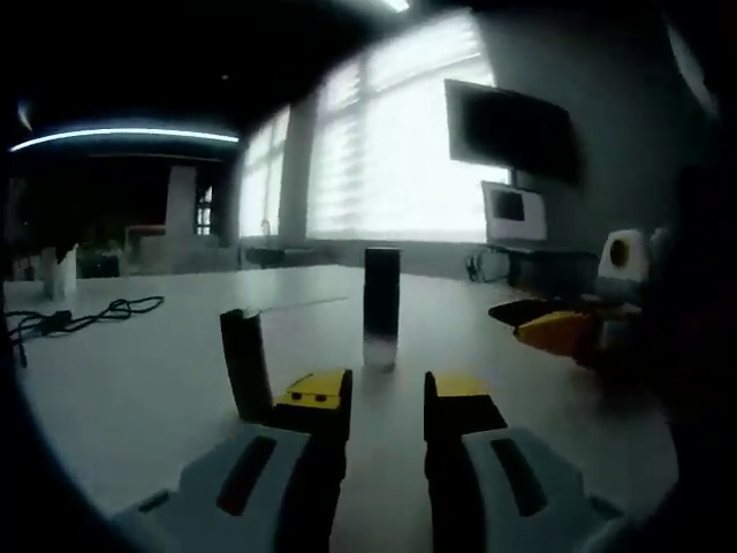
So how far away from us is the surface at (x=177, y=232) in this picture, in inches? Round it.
~135 in.
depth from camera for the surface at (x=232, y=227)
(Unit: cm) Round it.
~381 cm.
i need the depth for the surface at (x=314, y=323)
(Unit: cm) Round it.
~40 cm.
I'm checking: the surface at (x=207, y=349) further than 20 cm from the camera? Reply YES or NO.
YES.
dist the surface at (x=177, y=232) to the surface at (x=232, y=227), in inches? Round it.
~47 in.
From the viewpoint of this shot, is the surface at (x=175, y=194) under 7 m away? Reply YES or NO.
YES.
